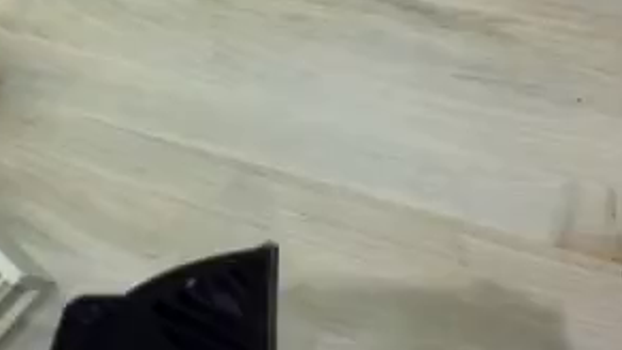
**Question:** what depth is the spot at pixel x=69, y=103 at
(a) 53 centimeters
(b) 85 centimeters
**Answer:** (a)

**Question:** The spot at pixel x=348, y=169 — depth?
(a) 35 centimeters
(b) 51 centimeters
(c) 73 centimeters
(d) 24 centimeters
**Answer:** (b)

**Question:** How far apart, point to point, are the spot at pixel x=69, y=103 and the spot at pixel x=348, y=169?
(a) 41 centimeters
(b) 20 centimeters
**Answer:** (b)

